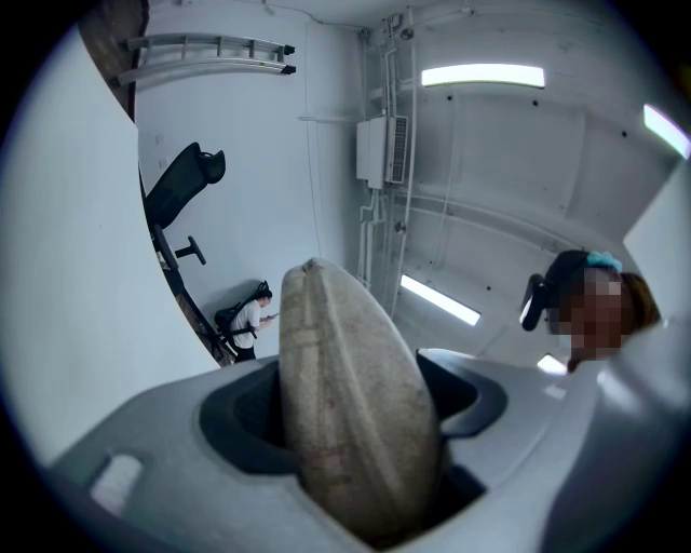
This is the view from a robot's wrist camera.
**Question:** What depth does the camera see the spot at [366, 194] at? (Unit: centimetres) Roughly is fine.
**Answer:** 246 cm from the camera.

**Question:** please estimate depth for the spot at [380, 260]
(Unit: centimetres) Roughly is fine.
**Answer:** 311 cm, roughly.

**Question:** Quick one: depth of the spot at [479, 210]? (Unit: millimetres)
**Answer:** I'd say 1591 mm.

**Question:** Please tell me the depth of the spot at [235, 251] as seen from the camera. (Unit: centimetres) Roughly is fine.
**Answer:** 171 cm or so.

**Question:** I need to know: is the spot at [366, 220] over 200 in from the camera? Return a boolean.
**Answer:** False

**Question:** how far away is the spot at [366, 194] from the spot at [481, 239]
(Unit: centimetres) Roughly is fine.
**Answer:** Straight line: 182 cm.

